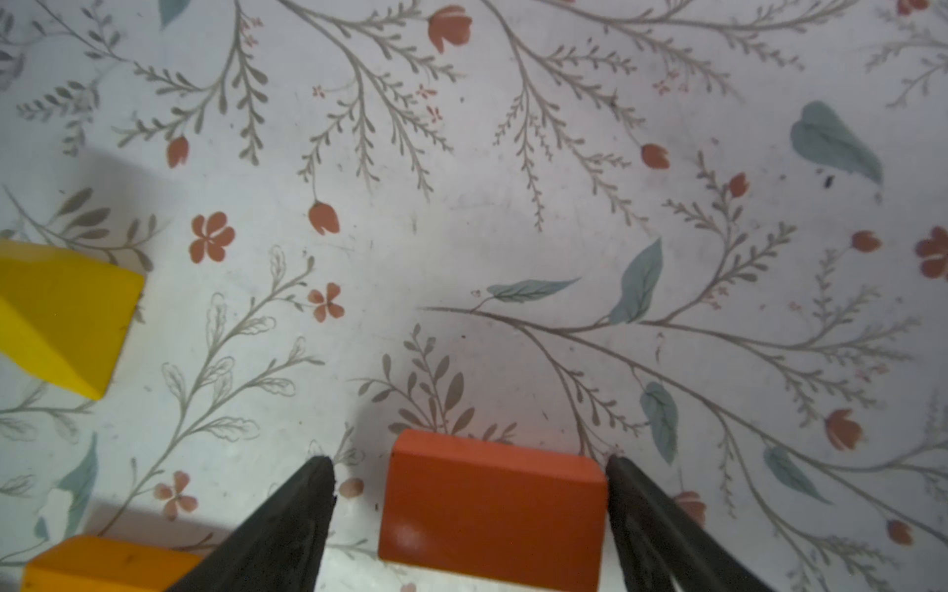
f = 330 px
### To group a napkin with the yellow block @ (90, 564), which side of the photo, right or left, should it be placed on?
left

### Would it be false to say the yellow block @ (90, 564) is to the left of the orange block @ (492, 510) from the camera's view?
no

